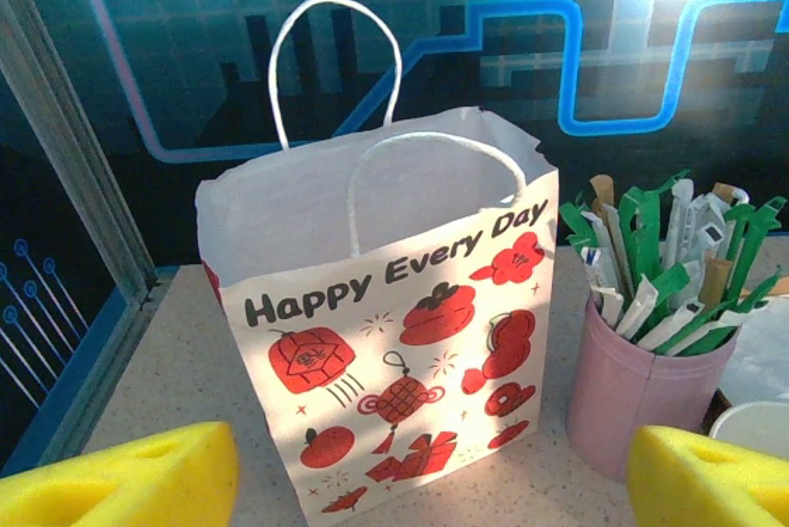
Prompt: If the photo were flipped vertically, which side would the white cup be on, left or right?
Response: Right.

Prompt: Suppose two copies of the white cup slid sideways at the same speed in opposite directions. Which way, right or left, is the one that exits the photo last going?
Response: Left.

